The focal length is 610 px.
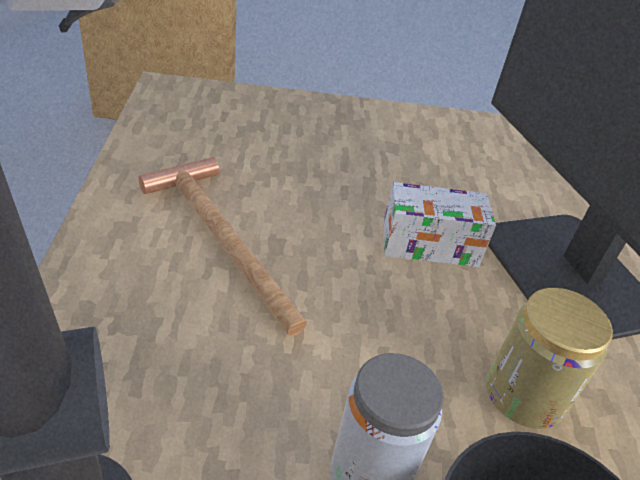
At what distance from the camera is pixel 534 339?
0.57 metres

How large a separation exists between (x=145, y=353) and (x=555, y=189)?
677 mm

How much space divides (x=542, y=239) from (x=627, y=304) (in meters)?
0.14

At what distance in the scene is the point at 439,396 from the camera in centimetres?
47.6

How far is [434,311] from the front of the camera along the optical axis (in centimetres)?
73.9

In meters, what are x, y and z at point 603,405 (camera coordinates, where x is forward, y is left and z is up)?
(0.663, -0.309, -0.180)

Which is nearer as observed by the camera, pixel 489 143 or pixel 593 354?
pixel 593 354

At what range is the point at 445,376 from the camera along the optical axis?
66.8cm

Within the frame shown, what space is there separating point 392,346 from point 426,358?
0.04 metres

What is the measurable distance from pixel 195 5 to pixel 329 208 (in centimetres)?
126.3

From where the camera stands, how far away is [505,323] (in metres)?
0.74

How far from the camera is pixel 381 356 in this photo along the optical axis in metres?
0.50

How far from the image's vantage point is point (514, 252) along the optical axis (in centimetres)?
82.4

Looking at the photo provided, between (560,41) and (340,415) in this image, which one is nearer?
(340,415)

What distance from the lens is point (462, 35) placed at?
10.090 feet

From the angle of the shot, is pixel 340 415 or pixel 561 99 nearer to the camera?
pixel 340 415

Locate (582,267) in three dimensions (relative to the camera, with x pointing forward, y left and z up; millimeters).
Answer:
(798, -344, -36)
